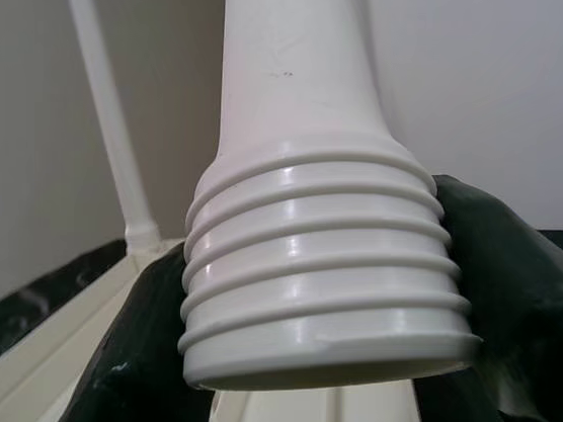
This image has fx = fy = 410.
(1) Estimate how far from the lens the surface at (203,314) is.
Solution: The camera is 64 mm from the surface at (203,314).
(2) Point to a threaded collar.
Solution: (318,260)
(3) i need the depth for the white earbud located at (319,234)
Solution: I can't spot any white earbud.
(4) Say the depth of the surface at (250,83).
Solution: Close to 81 mm.
